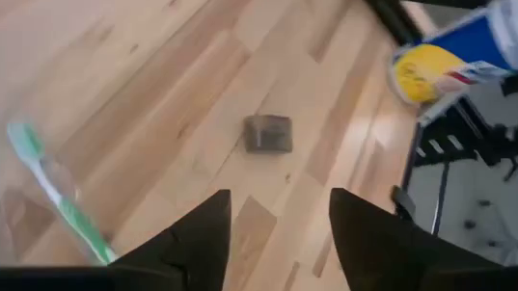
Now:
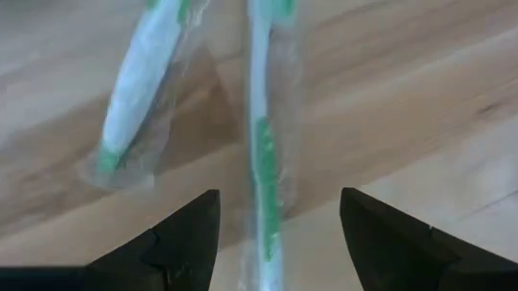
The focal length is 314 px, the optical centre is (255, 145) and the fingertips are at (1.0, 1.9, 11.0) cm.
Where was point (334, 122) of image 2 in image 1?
[104, 181]
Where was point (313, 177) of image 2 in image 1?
[112, 211]
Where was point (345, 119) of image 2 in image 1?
[109, 176]
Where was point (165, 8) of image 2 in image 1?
out of view
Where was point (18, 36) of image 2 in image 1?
out of view
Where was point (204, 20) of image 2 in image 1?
out of view
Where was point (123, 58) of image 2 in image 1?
out of view
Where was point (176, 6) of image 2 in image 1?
out of view
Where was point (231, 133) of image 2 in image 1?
[50, 217]
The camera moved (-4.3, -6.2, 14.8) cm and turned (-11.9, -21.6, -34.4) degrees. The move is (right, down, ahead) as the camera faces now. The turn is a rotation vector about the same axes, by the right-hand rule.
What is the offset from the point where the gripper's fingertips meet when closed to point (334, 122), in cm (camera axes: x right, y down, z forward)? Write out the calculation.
In image 1: (104, 181)
Lens distortion: small
Corrected for the turn = (104, 181) rotated by (11.9, 21.6, 34.4) degrees = (249, 67)
Disparity in x = 249 − 334 = -85 px
Pixels from centre = 249 − 255 = -6 px
Depth = (focal length × move right − pixels from centre × move ahead) / disparity = (314 × (-4.3) − (-6) × 14.8) / (-85) = (-1350.2 − (-88.8)) / (-85) = -1261.4 / (-85) = 14.8 cm
Right of the camera = (x − centre x) × depth / focal length = (334 − 255) × 14.8 / 314 = 3.7 cm
Down from the camera = (y − centre y) × depth / focal length = (122 − 145) × 14.8 / 314 = -1.1 cm
Offset = (right, down, depth) − fingertips = (3.7, -1.1, 14.8) − (1.0, 1.9, 11.0) = (2.7, -3.0, 3.8) cm
Between the fingers? no
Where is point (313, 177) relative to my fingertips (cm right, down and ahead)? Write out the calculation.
In image 1: (112, 211)
Lens distortion: small
Corrected for the turn = (112, 211) rotated by (11.9, 21.6, 34.4) degrees = (241, 94)
Disparity in y = 94 − 177 = -83 px
Pixels from centre = 94 − 145 = -51 px
Depth = (focal length × move down − pixels from centre × move ahead) / disparity = (314 × (-6.2) − (-51) × 14.8) / (-83) = (-1946.8 − (-754.8)) / (-83) = -1192 / (-83) = 14.4 cm
Right of the camera = (x − centre x) × depth / focal length = (313 − 255) × 14.4 / 314 = 2.7 cm
Down from the camera = (y − centre y) × depth / focal length = (177 − 145) × 14.4 / 314 = 1.5 cm
Offset = (right, down, depth) − fingertips = (2.7, 1.5, 14.4) − (1.0, 1.9, 11.0) = (1.7, -0.4, 3.4) cm
Between the fingers? no
